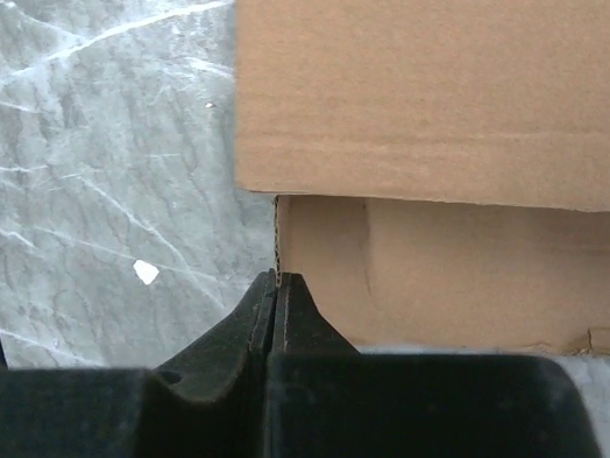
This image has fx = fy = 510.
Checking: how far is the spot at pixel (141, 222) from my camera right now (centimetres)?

19.1 centimetres

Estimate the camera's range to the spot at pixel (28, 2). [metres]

0.176 metres

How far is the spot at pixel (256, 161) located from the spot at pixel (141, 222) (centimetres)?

9.6 centimetres

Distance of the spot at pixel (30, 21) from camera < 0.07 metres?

no

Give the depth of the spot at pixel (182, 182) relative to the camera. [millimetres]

185 millimetres

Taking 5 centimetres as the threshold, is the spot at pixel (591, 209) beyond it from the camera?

yes

